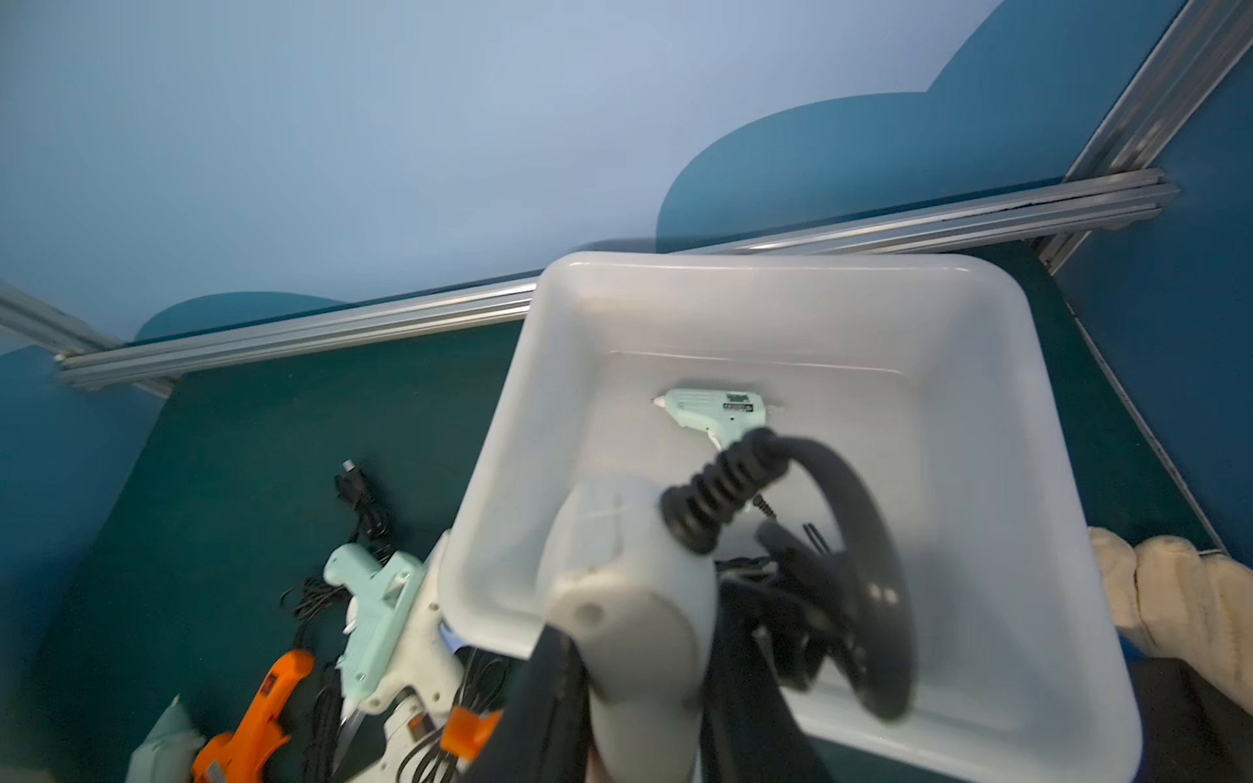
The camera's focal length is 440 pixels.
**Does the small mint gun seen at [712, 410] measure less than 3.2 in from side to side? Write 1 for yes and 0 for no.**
1

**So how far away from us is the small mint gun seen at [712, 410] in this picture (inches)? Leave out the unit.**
16.5

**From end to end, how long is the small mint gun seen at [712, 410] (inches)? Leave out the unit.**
3.6

